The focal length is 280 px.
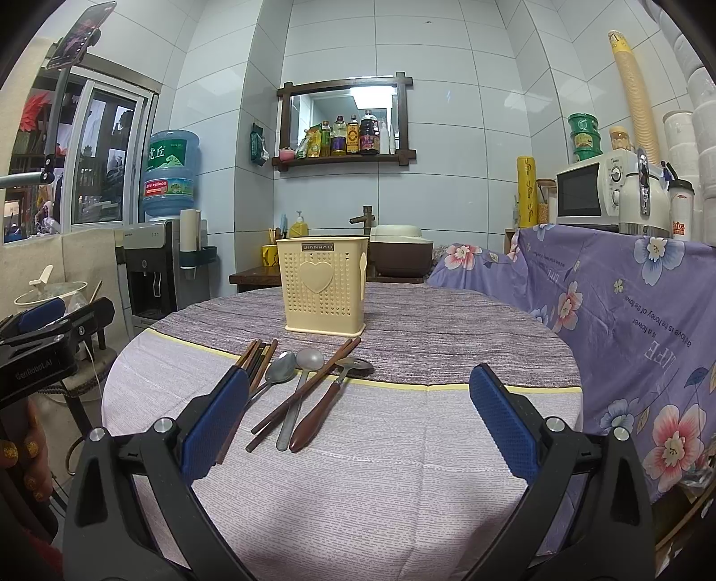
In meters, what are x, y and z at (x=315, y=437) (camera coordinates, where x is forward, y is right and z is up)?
(0.207, -0.037, -0.127)

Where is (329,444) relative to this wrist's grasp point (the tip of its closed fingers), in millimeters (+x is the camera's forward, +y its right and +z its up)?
(69, -25, -91)

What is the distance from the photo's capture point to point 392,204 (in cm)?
138.2

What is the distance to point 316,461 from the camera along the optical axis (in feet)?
0.583

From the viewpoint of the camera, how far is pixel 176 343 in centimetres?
38.0

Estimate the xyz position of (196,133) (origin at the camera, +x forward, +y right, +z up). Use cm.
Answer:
(103.1, -80.6, 77.1)

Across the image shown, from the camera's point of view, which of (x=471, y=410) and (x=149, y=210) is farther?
(x=149, y=210)

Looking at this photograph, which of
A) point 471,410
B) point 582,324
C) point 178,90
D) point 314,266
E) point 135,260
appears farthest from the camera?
point 178,90

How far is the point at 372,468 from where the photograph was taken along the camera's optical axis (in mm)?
171

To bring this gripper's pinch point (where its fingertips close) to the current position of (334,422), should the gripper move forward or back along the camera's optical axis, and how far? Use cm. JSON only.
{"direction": "forward", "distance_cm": 10.1}

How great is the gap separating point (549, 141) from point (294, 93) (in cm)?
142.4

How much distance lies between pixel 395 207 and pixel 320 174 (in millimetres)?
443

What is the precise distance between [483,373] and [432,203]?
4.538ft

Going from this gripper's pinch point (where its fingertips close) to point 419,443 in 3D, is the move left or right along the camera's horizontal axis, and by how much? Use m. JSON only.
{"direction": "right", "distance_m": 0.048}

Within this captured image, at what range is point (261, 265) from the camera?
135.2cm

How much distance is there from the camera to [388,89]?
124.4cm

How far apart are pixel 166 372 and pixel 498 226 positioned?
1509 mm

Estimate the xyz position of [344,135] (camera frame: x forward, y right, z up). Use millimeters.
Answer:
(1261, -76, 790)

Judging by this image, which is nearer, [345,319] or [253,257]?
[345,319]

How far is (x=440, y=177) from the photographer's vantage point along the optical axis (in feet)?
4.318

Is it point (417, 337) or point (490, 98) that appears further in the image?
point (490, 98)

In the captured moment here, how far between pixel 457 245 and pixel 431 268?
0.136 m

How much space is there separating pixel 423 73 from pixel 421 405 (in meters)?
1.666

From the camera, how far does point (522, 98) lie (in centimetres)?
112.0

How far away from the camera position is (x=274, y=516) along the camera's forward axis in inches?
4.79

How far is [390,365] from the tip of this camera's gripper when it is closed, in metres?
0.220

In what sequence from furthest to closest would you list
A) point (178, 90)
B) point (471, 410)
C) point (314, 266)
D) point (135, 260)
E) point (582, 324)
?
point (178, 90) → point (135, 260) → point (582, 324) → point (314, 266) → point (471, 410)
